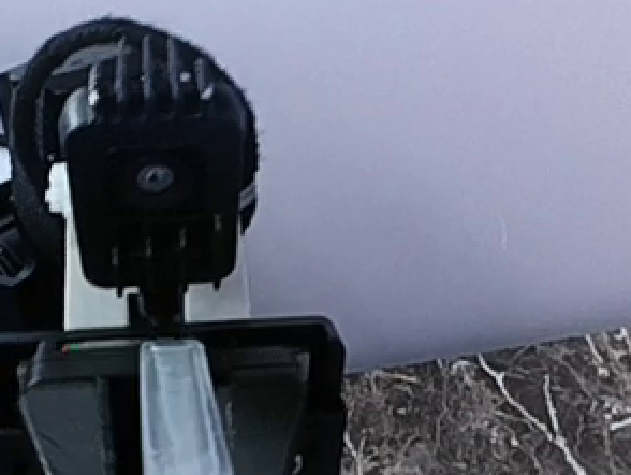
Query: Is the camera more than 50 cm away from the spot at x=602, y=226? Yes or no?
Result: yes
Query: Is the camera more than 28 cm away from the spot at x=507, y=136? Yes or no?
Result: yes
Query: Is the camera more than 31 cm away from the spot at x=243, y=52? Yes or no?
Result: yes
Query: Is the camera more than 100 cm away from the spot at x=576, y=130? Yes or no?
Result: no
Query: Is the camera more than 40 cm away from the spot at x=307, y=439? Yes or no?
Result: no
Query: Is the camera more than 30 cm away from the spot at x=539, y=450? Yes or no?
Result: yes
